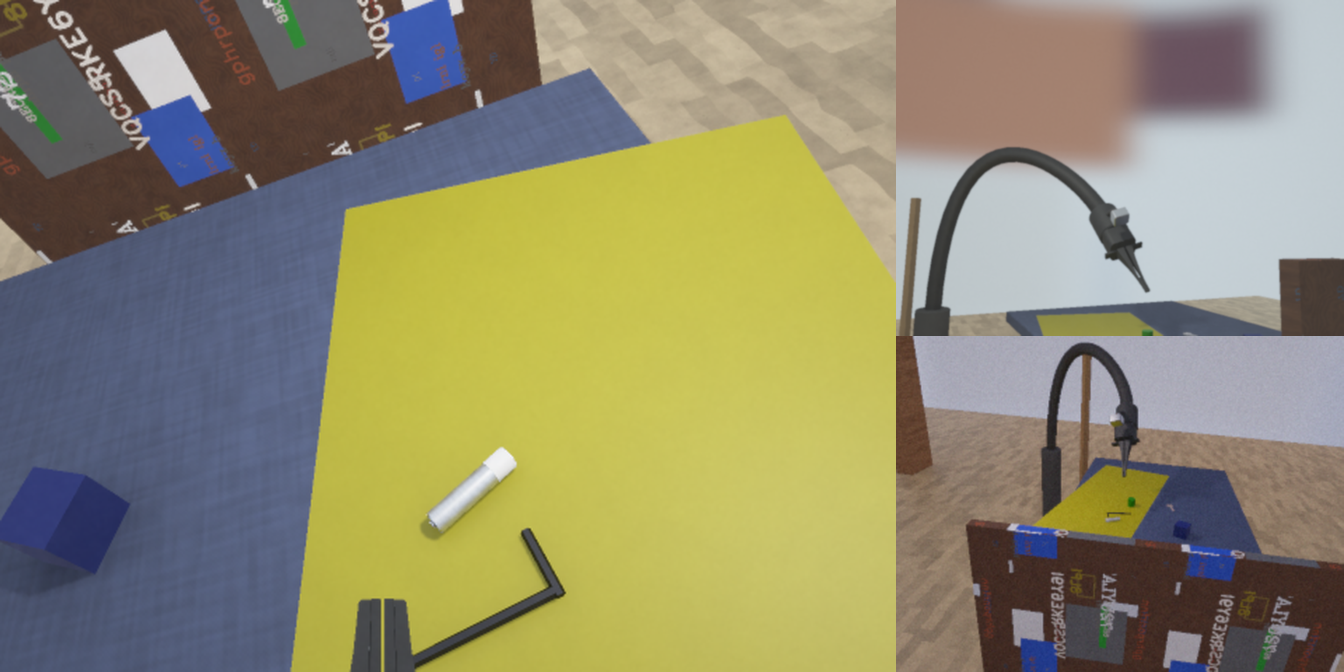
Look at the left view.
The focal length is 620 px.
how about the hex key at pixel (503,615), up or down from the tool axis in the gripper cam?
Down

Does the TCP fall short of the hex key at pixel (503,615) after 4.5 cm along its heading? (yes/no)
Yes

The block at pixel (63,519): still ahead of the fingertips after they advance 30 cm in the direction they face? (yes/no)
No

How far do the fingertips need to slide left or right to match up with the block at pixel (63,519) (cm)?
Left: 14.8 cm

